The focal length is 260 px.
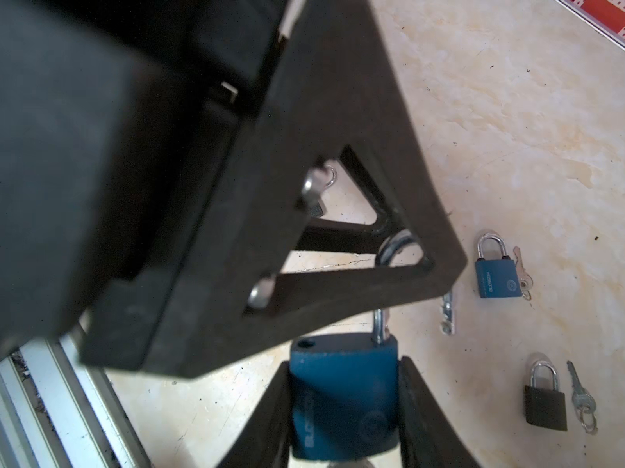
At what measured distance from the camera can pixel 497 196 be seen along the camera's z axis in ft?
0.895

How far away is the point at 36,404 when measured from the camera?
263mm

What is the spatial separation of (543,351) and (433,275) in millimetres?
259

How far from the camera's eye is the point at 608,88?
0.975 feet

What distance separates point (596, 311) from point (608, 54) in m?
0.336

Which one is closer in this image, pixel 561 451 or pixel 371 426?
pixel 371 426

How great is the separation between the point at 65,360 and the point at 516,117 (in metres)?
0.536

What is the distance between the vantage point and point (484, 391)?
0.227 metres

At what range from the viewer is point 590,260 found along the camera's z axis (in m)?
0.247

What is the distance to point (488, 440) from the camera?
0.714 ft

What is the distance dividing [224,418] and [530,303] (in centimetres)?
30.7

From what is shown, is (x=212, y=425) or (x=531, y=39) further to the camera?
(x=531, y=39)

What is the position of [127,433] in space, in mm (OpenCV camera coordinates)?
(-158, 162, 251)

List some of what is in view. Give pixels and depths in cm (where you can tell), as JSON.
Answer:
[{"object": "loose key", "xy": [447, 312]}, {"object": "blue padlock", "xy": [342, 401], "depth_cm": 8.4}]

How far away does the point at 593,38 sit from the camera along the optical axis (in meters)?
0.320

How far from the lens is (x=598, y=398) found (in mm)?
216

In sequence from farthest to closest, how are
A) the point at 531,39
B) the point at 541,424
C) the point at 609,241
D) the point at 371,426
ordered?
the point at 531,39, the point at 609,241, the point at 541,424, the point at 371,426

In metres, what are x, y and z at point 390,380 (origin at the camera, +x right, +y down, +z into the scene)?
(0.025, 0.044, 0.082)
